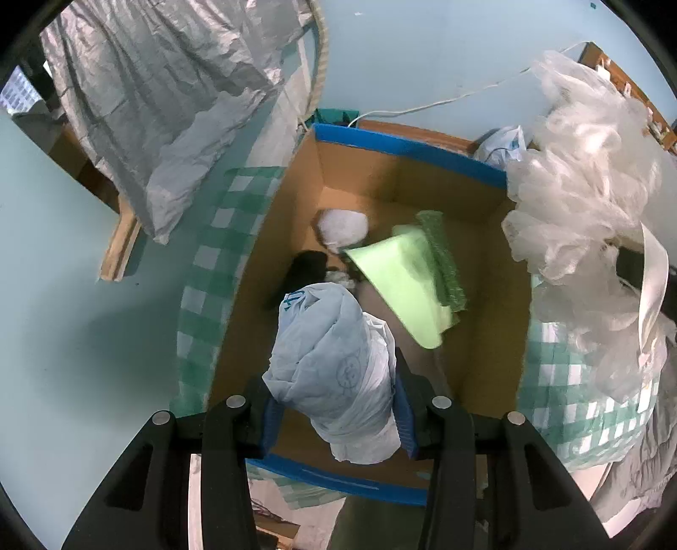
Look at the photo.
### Any idea how far the spot at pixel (219, 318) is from the silver crinkled sheet at (169, 97)? Round it. Answer in a sentence.
As the crow flies, the spot at pixel (219, 318) to the silver crinkled sheet at (169, 97) is 36 centimetres.

### If I drew a straight line from the spot at pixel (496, 202) to the spot at pixel (529, 141), how long would it be? Round it. Answer in a sentence.
Taking depth into account, the spot at pixel (496, 202) and the spot at pixel (529, 141) are 127 centimetres apart.

### Depth reading at the open cardboard box at (482, 271)? Round it. Answer in a sentence.
In this image, the depth of the open cardboard box at (482, 271) is roughly 26 centimetres.

### How much distance lies between the spot at pixel (478, 338) and the light green cloth at (406, 284), point to point? Round it. Answer in a sentence.
In the real scene, the spot at pixel (478, 338) and the light green cloth at (406, 284) are separated by 11 centimetres, point to point.

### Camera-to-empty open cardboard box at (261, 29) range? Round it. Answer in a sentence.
I can't tell, because I don't see any empty open cardboard box.

### What's the camera's distance to the white soft ball at (343, 226)? Round it. Answer in a sentence.
In camera coordinates, the white soft ball at (343, 226) has a depth of 25 centimetres.

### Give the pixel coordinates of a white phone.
I can't answer that: there isn't a white phone in the photo.

### What is the distance between the spot at pixel (293, 322) and the spot at pixel (306, 112), measured point to point? Round it. Answer in a sentence.
The real-world distance between the spot at pixel (293, 322) and the spot at pixel (306, 112) is approximately 120 centimetres.

